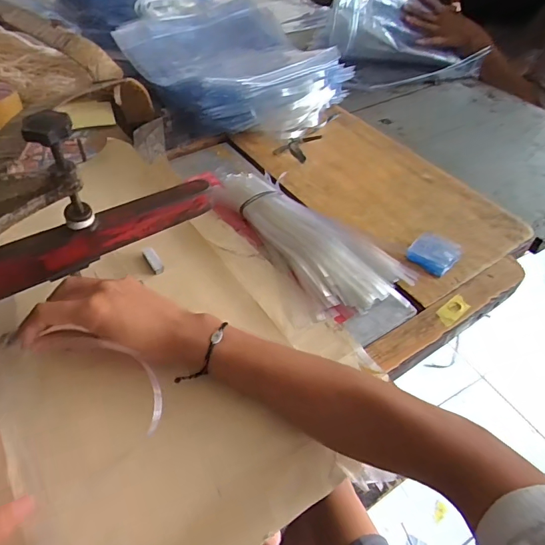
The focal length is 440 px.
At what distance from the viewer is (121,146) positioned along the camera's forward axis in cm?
60.4

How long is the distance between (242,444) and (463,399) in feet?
4.183

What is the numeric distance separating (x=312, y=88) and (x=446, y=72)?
45.8 cm

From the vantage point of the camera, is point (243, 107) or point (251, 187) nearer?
point (251, 187)

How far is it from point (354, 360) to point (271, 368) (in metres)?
0.095

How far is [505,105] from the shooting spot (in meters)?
0.875

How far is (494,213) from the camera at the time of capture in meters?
0.567

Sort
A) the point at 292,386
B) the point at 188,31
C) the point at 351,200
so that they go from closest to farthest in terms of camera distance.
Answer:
the point at 292,386 < the point at 351,200 < the point at 188,31

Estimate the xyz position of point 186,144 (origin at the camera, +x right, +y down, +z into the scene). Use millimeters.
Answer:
(-131, -195, 666)

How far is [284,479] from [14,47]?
0.761m

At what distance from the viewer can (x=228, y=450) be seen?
35.4 cm

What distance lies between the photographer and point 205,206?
1.507ft

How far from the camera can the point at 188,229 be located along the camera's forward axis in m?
0.519

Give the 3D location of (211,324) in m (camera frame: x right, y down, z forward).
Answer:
(-0.054, 0.046, 0.385)

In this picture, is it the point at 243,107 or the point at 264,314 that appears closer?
the point at 264,314

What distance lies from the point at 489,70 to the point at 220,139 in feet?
2.740

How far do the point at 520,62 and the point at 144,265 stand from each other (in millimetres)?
1039

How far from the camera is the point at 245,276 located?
0.478m

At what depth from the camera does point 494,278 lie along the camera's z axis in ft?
1.627

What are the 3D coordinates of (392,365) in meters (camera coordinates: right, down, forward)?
(0.114, 0.088, 0.414)

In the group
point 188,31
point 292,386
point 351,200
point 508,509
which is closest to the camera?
point 508,509

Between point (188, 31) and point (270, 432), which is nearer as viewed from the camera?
point (270, 432)

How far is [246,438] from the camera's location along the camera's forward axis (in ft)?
1.177
